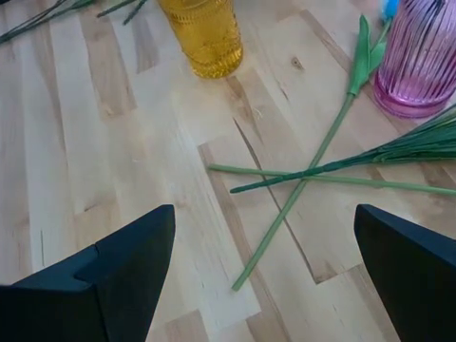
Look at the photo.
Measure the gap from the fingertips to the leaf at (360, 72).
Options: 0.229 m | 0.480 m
0.229 m
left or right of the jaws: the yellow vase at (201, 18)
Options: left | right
left
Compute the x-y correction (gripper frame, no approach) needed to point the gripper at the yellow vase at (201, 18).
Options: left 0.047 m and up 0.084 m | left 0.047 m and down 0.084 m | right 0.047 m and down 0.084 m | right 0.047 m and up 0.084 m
left 0.047 m and up 0.084 m
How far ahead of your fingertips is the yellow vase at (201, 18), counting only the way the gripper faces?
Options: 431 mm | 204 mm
204 mm
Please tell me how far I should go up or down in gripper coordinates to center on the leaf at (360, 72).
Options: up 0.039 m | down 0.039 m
up 0.039 m
